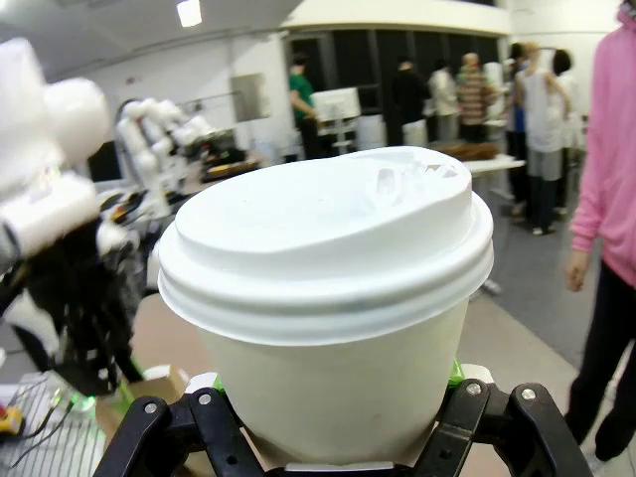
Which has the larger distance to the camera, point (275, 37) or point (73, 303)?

point (275, 37)

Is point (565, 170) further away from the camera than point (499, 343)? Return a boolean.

true

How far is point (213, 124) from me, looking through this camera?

5.70 m

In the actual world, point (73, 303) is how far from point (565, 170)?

3.80 m

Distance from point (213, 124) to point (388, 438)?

6.26 m

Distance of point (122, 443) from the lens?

0.07 m

